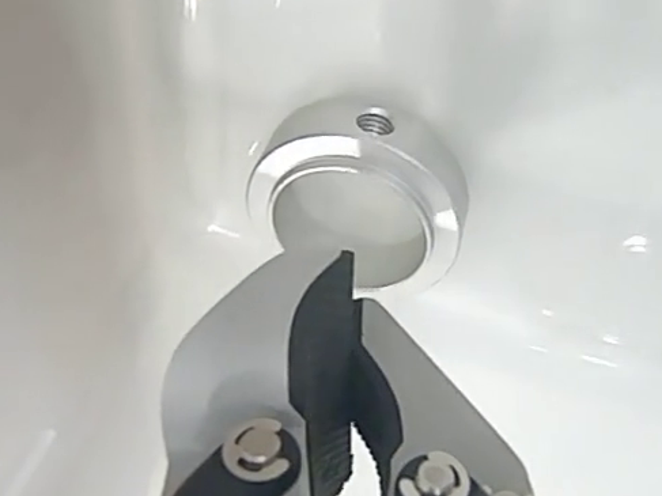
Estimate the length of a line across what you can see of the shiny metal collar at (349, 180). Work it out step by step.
Actual size: about 4.6 cm
Endpoints: (269, 140), (459, 236)
Size in the image = sqrt((459 - 269)^2 + (236 - 140)^2) = 213 px
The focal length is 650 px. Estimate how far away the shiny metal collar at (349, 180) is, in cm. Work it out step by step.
Depth = focal length * actual size / size in the image = 650 * 4.6 / 213 = 14.0 cm
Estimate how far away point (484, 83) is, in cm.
12.6
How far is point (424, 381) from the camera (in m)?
0.111
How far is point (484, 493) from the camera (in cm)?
8.7
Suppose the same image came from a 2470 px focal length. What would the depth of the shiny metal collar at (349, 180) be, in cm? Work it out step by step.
Depth = focal length * actual size / size in the image = 2470 * 4.6 / 213 = 53.3 cm
